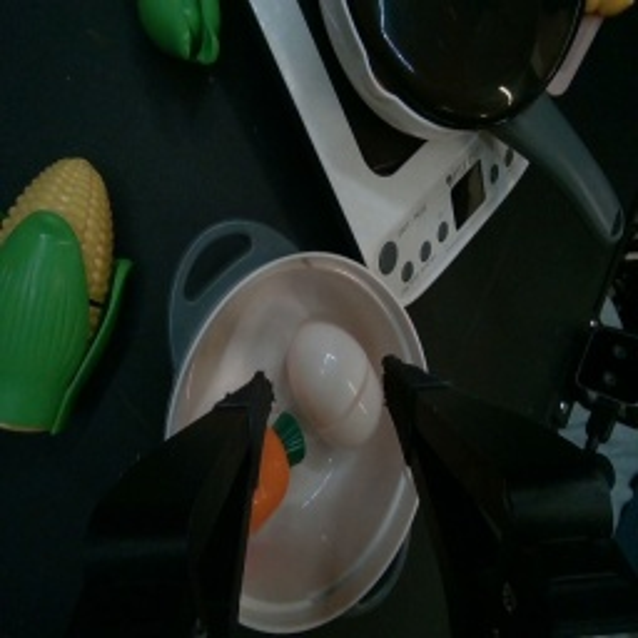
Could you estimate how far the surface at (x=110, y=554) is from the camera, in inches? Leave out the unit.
3
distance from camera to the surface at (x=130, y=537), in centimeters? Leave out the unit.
7
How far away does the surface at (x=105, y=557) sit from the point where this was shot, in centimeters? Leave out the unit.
7
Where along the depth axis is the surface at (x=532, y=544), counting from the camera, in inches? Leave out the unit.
3
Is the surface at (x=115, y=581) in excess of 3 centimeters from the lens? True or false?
true
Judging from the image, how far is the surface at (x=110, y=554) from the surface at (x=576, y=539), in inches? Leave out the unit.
3
